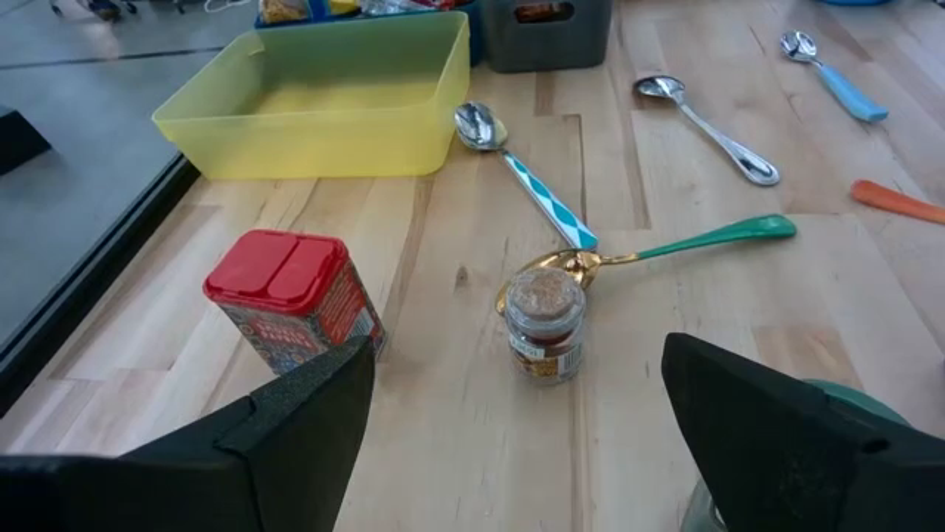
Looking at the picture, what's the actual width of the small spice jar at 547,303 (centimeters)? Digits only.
3.7
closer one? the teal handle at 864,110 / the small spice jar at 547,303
small spice jar
